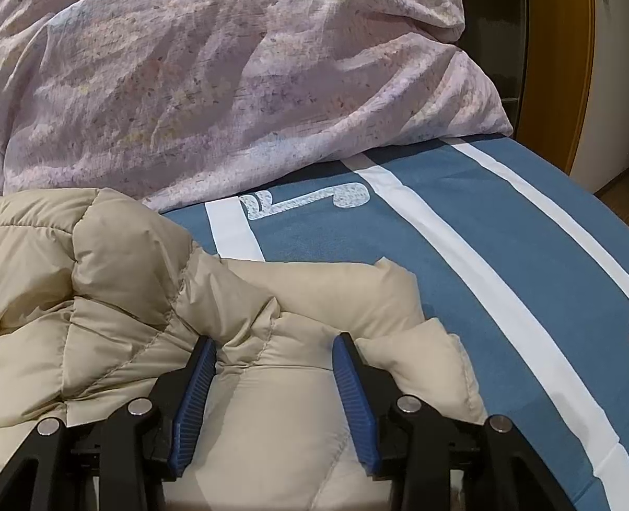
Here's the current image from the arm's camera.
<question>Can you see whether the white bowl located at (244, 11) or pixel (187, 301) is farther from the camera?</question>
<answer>I can't answer that: there isn't a white bowl in the photo.</answer>
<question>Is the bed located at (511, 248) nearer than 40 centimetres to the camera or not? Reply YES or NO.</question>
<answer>YES</answer>
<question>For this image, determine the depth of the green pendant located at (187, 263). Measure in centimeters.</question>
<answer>No green pendant in view, so I can't say.</answer>
